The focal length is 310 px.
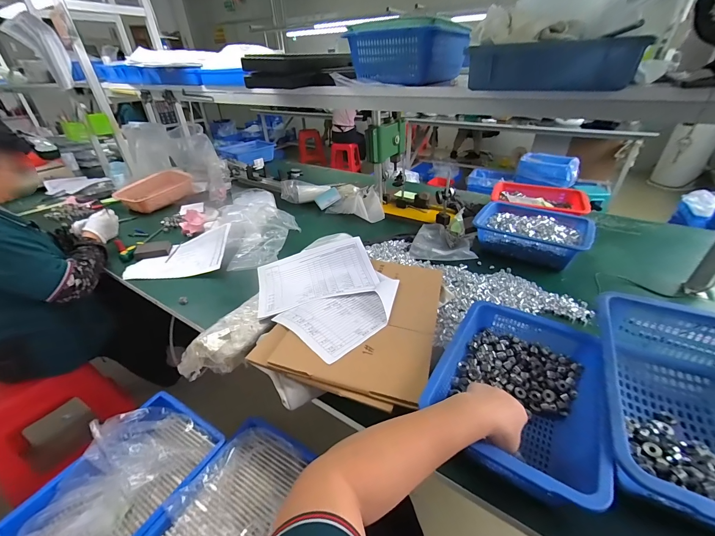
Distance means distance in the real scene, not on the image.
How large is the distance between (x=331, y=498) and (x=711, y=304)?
99.4cm

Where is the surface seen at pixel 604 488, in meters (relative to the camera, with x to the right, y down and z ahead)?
(0.280, 0.249, 0.346)

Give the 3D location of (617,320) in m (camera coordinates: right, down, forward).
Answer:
(0.512, 0.103, 0.600)

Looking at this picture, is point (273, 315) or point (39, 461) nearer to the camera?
point (273, 315)

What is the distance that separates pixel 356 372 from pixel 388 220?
0.745 meters

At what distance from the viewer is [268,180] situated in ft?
5.175

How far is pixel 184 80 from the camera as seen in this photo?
1001 mm

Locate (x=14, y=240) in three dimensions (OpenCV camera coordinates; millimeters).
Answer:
(-843, -67, 749)

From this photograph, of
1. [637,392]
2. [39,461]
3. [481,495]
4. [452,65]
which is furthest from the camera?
[39,461]

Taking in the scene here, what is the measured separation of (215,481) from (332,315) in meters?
0.521

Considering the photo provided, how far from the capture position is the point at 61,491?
0.730 m

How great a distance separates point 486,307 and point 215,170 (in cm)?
125.0

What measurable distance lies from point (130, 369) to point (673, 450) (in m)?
1.573

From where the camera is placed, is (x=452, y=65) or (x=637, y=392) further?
(x=452, y=65)

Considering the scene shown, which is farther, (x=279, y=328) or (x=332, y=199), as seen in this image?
(x=332, y=199)

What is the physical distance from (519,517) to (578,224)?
0.855 m

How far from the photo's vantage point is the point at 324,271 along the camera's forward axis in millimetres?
785

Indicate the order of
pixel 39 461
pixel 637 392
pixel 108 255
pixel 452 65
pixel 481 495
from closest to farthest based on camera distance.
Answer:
1. pixel 481 495
2. pixel 637 392
3. pixel 452 65
4. pixel 108 255
5. pixel 39 461

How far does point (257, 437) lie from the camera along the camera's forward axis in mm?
819

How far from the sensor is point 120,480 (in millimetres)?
686

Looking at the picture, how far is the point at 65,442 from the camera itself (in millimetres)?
1246

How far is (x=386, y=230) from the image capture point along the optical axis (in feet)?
3.835

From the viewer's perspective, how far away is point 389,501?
313 millimetres
